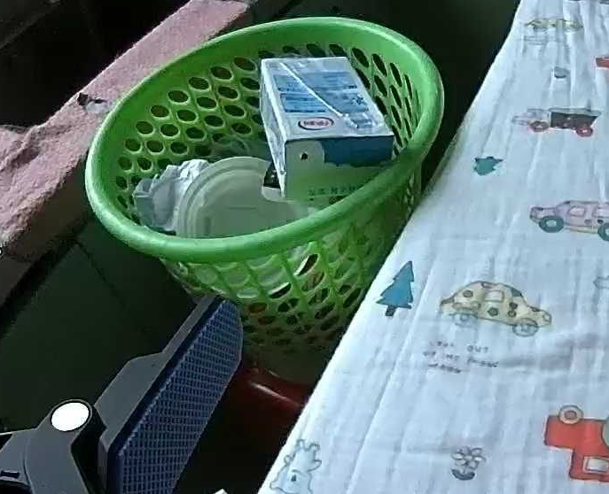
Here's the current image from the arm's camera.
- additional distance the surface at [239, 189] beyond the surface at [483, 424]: 6.7 inches.
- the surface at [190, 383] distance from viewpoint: 4.0 inches.
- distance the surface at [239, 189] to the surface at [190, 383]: 11.3 inches.
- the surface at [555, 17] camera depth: 15.9 inches.
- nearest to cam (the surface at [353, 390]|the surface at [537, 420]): The surface at [537, 420].
